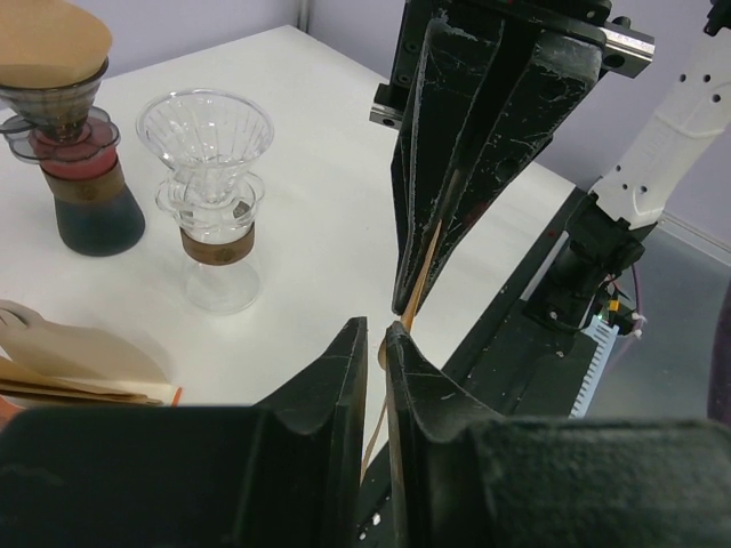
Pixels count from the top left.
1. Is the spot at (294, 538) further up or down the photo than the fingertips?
down
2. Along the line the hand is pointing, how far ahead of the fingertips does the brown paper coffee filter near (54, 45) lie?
11.4 inches
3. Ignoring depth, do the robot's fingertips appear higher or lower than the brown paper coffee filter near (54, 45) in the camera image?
lower
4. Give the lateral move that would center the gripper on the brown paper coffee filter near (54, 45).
left by 10.3 inches
